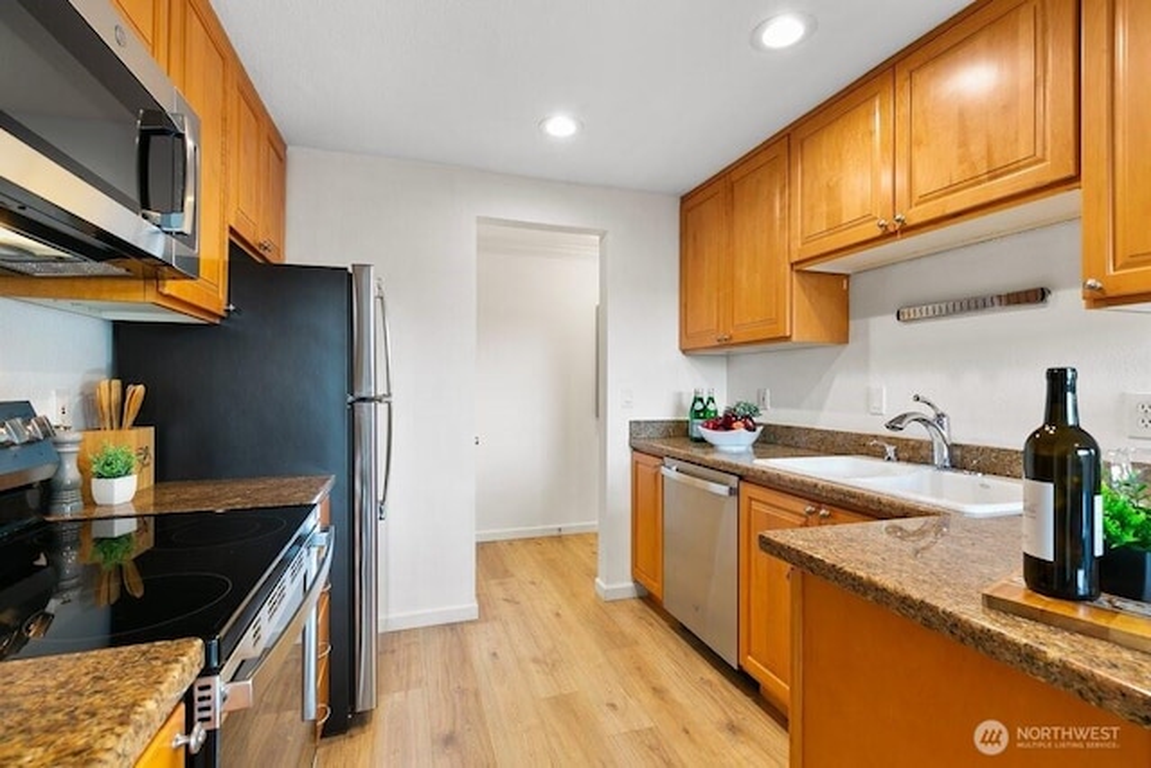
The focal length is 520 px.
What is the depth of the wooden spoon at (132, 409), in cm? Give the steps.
Edge pixels: (137, 384), (129, 428)
Actual size across the view ≈ 13.8 cm
Apparent size = √((137 - 129)² + (428 - 384)²) = 45 px
Depth = focal length × actual size / apparent size = 520 × 13.8 / 45 = 159.5 cm
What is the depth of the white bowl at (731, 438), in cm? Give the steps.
Edge pixels: (700, 430), (762, 430)
Actual size across the view ≈ 30.1 cm
Apparent size = 762 - 700 = 62 px
Depth = focal length × actual size / apparent size = 520 × 30.1 / 62 = 252.5 cm
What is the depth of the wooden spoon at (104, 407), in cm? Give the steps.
Edge pixels: (103, 378), (103, 429)
Actual size across the view ≈ 15.0 cm
Apparent size = 429 - 378 = 51 px
Depth = focal length × actual size / apparent size = 520 × 15.0 / 51 = 152.9 cm
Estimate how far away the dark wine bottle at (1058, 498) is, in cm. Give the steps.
Edge pixels: (1064, 366), (1064, 600)
Actual size across the view ≈ 29.9 cm
Apparent size = 600 - 366 = 234 px
Depth = focal length × actual size / apparent size = 520 × 29.9 / 234 = 66.4 cm
